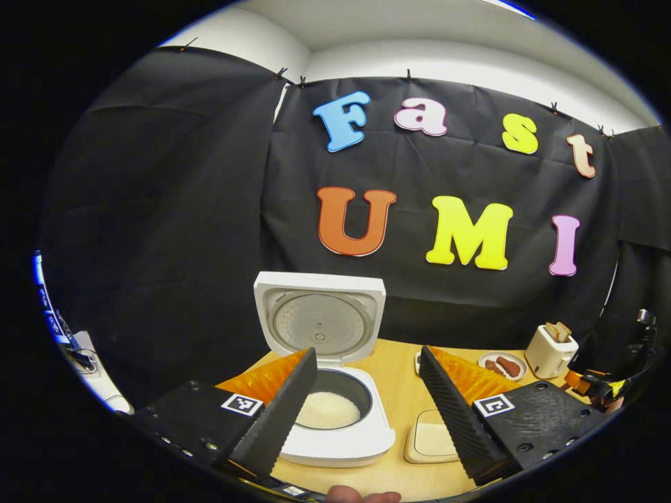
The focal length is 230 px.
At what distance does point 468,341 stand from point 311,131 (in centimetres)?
126.6

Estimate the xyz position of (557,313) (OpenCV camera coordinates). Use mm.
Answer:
(945, 317, 567)

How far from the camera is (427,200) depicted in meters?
0.769

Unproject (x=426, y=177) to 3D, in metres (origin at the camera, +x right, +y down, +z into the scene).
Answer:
(0.339, -0.326, 0.760)

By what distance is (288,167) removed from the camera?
90.5 cm

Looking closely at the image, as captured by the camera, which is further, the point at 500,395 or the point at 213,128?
the point at 213,128

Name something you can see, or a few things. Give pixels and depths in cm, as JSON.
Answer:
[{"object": "white rice cooker", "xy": [333, 385], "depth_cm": 40.9}]

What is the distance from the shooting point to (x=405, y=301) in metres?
0.809

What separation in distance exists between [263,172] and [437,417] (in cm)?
116.6

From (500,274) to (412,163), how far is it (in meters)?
0.606

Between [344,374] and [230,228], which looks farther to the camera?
[230,228]

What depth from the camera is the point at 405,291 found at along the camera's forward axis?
0.820 m

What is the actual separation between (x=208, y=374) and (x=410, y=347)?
83.6 centimetres

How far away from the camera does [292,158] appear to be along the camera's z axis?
0.902m

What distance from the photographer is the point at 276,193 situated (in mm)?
922

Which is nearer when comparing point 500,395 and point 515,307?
point 500,395

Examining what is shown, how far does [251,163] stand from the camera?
841 mm

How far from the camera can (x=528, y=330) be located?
635mm
